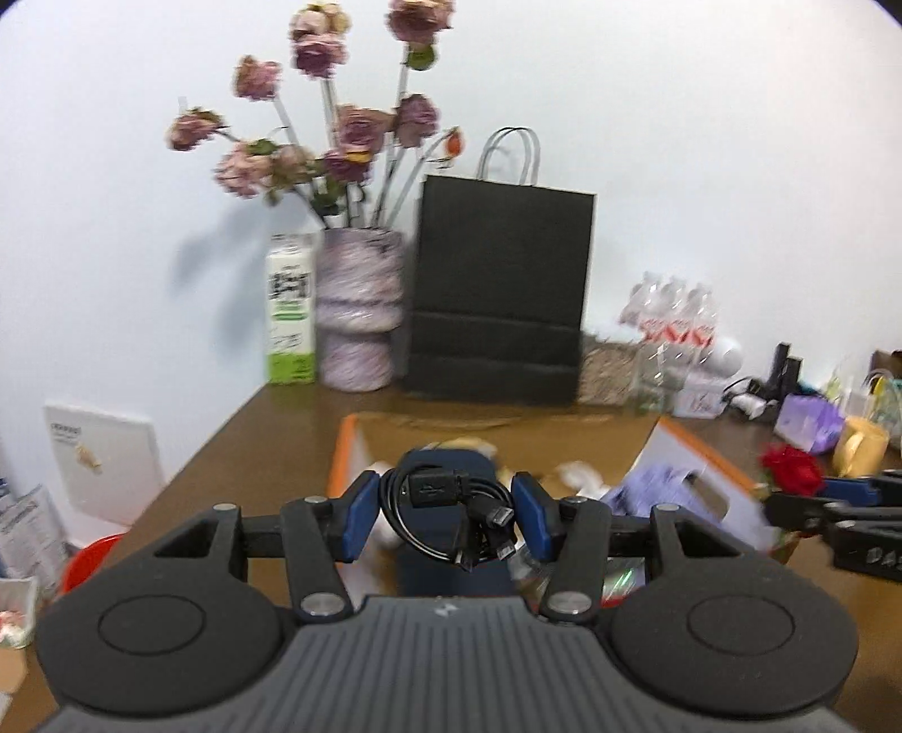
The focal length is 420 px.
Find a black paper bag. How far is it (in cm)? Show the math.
Pixel: (502, 255)
Edges: (488, 401), (509, 185)
Apparent span = √((509 − 488)² + (401 − 185)²) = 217 px
Actual span ≈ 32.1 cm
Distance from the camera = focal length × actual span / apparent span = 420 × 32.1 / 217 = 62.1 cm
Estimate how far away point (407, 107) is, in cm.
44.6
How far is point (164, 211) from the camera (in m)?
0.632
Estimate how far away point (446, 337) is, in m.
0.609
